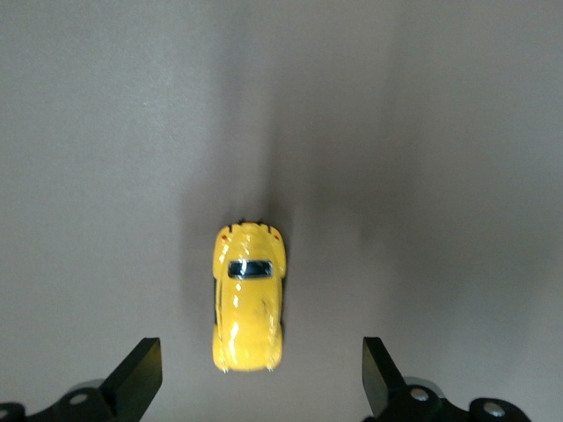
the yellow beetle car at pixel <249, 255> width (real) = 4.1 centimetres
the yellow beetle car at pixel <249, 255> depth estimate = 19.7 centimetres
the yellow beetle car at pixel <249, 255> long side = 9.2 centimetres
